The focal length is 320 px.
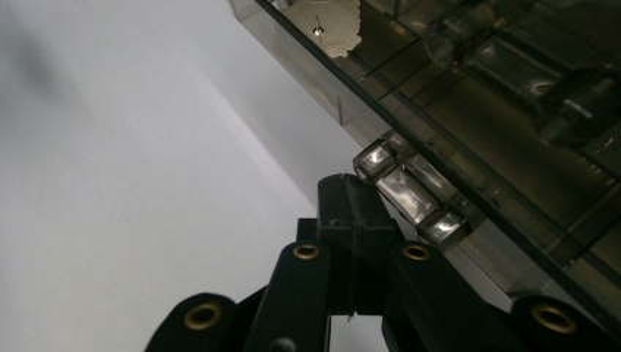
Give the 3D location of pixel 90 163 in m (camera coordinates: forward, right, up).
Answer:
(0.176, -0.122, 0.008)

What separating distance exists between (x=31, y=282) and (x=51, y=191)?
4.8cm

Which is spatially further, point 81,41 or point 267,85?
point 81,41

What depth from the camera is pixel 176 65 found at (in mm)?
193

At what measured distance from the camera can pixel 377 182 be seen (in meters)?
0.091

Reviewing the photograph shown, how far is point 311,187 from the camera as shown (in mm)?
149

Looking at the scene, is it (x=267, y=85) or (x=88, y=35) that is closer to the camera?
(x=267, y=85)

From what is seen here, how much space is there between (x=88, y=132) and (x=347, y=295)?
18.5 centimetres

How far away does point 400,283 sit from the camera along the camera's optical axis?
6.0 centimetres

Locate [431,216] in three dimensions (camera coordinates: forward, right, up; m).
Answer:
(0.080, 0.031, -0.010)

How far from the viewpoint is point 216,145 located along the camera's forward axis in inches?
6.54

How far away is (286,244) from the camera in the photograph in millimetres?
140

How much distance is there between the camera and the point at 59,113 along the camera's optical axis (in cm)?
19.5

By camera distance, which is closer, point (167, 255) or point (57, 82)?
point (167, 255)

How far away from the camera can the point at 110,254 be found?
153 mm

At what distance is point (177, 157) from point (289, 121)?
2.44 inches

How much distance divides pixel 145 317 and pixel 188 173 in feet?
0.225
